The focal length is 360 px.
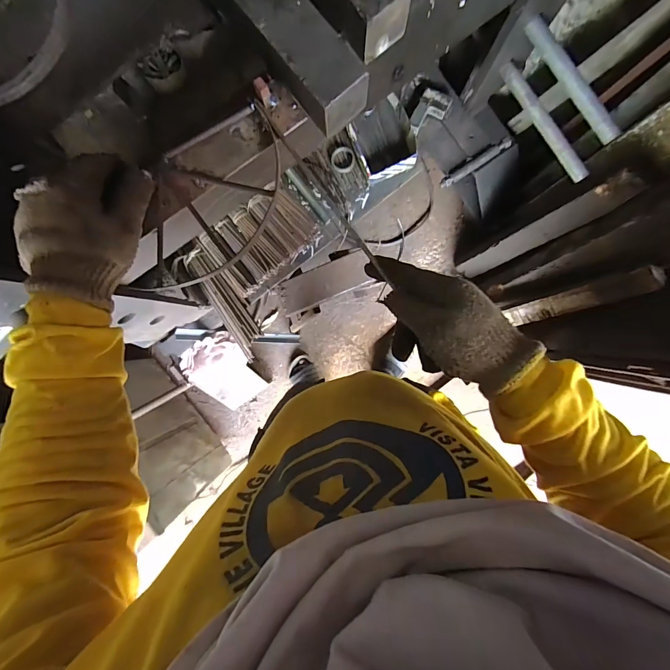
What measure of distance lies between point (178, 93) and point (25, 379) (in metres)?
1.403

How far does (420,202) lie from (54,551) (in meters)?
1.307

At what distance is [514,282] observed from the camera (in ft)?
3.352

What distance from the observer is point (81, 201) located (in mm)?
299

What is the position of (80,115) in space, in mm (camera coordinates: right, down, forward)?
(-927, -801, 1302)

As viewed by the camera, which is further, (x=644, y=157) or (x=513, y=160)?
(x=513, y=160)

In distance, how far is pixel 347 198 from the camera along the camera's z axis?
2.954 feet

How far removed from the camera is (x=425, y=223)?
1297mm

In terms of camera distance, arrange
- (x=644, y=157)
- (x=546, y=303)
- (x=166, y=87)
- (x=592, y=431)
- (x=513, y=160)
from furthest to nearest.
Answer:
(x=166, y=87) > (x=513, y=160) > (x=546, y=303) > (x=644, y=157) > (x=592, y=431)

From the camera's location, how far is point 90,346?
0.970 ft

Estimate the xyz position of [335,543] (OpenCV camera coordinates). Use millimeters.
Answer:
(0, 95, 163)

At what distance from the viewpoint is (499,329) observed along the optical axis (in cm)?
28.9

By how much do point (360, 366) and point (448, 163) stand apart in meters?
0.726

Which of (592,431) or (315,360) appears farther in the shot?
(315,360)

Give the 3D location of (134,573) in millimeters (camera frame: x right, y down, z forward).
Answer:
(-160, 190, 288)

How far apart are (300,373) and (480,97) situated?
0.949m

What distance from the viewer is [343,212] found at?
90.1 cm

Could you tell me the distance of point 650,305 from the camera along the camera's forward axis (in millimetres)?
831

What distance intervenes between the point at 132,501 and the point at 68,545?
5.5cm

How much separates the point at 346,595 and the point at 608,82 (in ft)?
3.401

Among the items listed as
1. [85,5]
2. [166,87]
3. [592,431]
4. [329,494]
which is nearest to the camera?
[329,494]

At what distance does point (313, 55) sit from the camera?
0.986 ft

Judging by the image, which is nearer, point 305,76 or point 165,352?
point 305,76
